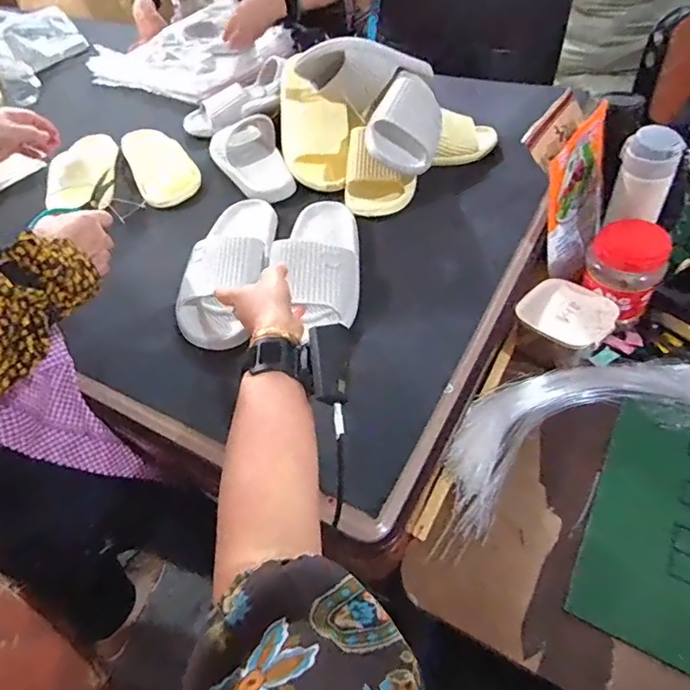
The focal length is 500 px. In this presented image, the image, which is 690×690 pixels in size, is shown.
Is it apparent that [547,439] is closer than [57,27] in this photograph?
Yes

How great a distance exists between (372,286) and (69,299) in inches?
14.00

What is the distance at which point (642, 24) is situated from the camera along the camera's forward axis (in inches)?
75.19

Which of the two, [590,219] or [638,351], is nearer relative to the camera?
[638,351]

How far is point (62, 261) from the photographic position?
499mm

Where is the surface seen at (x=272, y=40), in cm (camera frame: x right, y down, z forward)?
(-17.2, -71.8, 119.0)

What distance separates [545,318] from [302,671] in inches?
21.46

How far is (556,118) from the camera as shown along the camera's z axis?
70.9 cm

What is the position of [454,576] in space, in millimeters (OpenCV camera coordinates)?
(116, 245, 534)

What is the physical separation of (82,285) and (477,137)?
2.151ft

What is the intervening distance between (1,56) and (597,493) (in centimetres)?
149.1

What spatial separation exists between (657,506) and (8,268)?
70.4cm

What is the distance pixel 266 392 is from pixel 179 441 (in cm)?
18.4

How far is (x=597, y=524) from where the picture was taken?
546mm

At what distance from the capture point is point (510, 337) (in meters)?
0.71

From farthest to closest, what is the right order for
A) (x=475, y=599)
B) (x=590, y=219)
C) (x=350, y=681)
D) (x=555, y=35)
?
(x=555, y=35) > (x=590, y=219) > (x=475, y=599) > (x=350, y=681)

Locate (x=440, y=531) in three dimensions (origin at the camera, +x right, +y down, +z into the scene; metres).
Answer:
(0.106, 0.207, 0.560)

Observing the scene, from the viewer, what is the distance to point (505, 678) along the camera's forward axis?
0.52 meters

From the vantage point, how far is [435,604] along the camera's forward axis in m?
0.52

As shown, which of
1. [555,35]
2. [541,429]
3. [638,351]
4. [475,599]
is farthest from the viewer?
[555,35]

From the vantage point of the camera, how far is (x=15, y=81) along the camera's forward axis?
3.853 feet

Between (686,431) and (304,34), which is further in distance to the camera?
(304,34)

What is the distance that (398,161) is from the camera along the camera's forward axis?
0.72 metres
